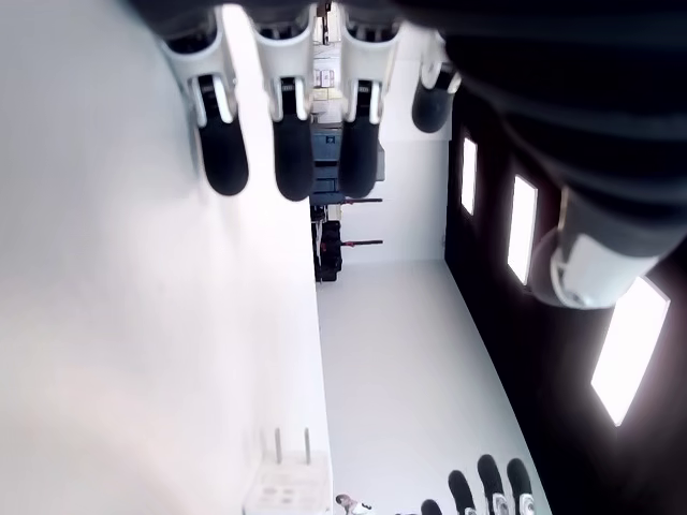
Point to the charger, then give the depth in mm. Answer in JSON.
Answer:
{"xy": [288, 485], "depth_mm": 142}

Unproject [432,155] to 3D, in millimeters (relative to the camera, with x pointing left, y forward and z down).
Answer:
(-899, 4329, -1109)

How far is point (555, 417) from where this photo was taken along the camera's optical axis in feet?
9.47

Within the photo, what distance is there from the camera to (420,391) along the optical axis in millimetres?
3314

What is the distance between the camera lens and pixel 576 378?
2.72 metres

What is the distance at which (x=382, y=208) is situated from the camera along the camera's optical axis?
15.356 feet

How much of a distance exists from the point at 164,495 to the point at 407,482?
2.97 meters

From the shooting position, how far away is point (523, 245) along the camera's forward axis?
3479 mm

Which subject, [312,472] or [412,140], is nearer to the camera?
[312,472]

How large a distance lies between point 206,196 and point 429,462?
3065 millimetres

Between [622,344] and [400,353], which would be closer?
[622,344]

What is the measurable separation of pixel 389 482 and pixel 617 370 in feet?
5.37

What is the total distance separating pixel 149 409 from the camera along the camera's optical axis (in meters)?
0.08

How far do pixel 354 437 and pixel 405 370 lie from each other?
77.1 centimetres

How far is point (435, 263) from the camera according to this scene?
492.4 centimetres

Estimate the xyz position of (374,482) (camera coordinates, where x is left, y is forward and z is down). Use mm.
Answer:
(-209, 2657, 1409)

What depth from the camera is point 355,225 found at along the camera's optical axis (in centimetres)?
479.9

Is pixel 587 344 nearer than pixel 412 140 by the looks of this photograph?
Yes
